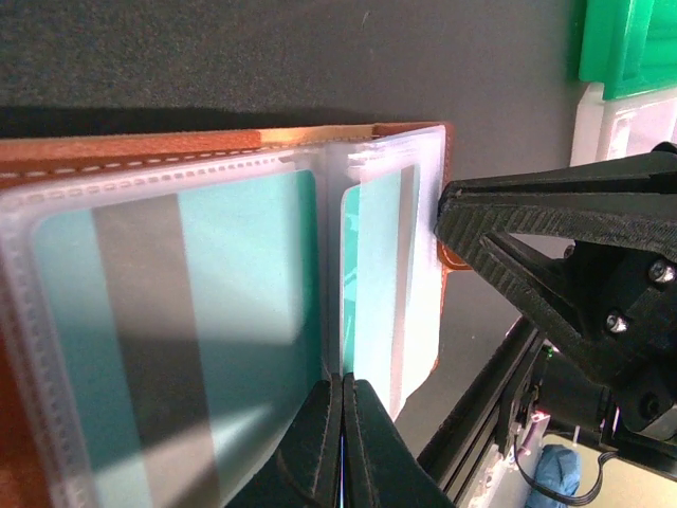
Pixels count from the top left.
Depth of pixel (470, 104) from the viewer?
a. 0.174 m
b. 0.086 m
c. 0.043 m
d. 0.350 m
a
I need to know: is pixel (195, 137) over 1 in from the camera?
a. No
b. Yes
b
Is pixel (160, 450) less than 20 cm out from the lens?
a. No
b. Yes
b
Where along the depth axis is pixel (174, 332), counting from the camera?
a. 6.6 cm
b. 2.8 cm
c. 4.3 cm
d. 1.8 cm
a
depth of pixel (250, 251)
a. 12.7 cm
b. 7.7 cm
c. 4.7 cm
b
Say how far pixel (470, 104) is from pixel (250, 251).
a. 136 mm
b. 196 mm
a
